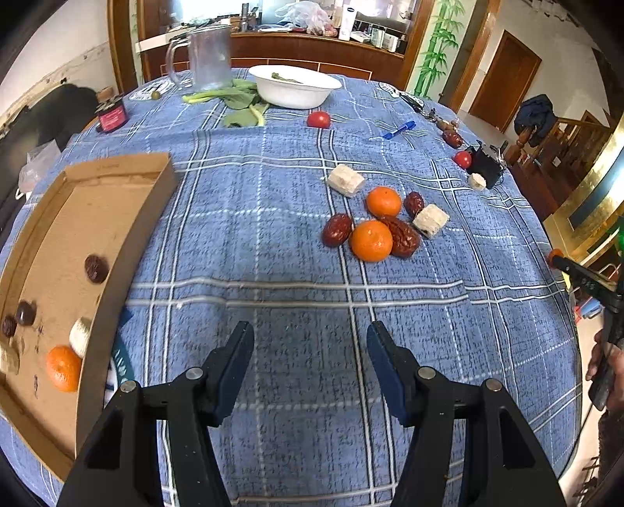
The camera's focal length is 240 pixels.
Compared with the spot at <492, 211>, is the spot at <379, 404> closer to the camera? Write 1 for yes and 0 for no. 1
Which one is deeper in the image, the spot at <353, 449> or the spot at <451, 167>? spot at <451, 167>
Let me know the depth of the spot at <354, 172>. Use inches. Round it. 9
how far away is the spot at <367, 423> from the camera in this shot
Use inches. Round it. 5
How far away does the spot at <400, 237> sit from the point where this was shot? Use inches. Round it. 7
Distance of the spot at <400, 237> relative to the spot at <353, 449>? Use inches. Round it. 6
